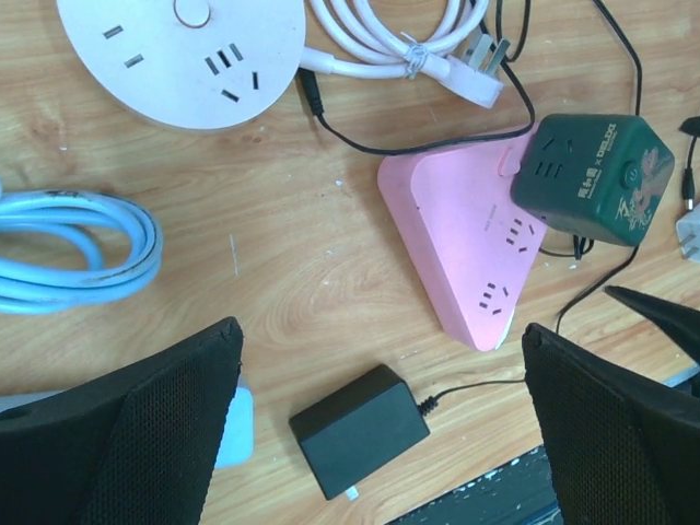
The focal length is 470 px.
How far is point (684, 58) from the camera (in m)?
0.362
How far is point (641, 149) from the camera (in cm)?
23.3
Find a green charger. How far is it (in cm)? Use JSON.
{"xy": [590, 183], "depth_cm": 23.4}
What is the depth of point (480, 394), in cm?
34.2
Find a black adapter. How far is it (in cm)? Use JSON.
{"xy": [361, 426], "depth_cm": 27.1}
